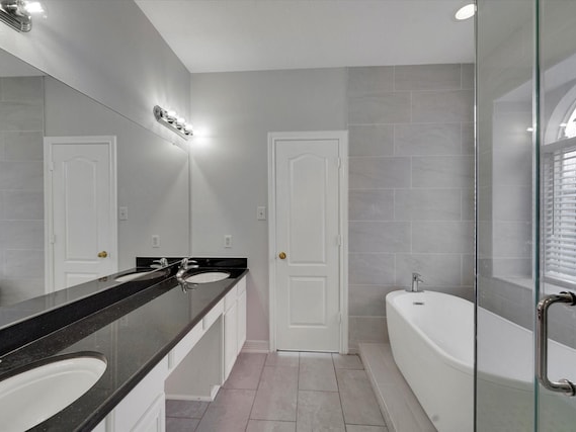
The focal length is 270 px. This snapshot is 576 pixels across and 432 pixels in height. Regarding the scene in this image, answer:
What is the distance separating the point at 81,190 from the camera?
1.34m

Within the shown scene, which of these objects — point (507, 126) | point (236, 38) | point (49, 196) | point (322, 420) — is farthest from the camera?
point (236, 38)

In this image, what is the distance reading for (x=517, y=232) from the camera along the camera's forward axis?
809 millimetres

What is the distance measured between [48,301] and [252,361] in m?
1.80

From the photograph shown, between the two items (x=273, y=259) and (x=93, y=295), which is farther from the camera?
(x=273, y=259)

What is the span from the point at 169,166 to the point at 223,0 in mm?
1295

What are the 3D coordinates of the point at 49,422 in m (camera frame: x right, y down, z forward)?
(-0.56, 0.48, 0.64)

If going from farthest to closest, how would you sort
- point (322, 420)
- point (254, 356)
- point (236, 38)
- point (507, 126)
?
point (254, 356)
point (236, 38)
point (322, 420)
point (507, 126)

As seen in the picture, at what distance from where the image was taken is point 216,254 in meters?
2.74

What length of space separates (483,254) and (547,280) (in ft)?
0.69

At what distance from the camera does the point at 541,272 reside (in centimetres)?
74

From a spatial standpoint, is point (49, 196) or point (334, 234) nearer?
point (49, 196)

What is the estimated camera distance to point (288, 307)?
2.70 meters

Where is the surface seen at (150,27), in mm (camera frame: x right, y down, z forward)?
(-1016, -1391, 2019)

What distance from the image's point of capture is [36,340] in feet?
3.58

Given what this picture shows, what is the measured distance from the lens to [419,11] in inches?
75.3

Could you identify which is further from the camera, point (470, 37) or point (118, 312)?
point (470, 37)

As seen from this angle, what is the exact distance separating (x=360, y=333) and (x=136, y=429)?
2150 mm

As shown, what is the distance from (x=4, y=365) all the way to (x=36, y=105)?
37.8 inches

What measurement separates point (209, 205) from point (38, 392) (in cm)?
201

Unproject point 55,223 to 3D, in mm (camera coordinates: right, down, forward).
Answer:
(-1023, 31, 1206)

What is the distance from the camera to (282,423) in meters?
1.77

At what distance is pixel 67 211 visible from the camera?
1.26 metres
